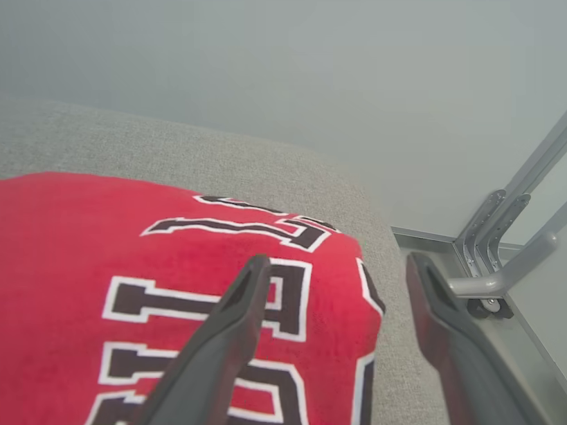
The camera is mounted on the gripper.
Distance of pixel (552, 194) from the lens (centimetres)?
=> 65 centimetres
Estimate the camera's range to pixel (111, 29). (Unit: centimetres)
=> 53 centimetres
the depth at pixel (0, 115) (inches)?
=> 11 inches
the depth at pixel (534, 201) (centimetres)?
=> 68 centimetres
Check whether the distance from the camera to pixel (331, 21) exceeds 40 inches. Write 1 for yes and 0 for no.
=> 0
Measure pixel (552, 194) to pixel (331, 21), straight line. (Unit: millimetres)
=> 567 millimetres
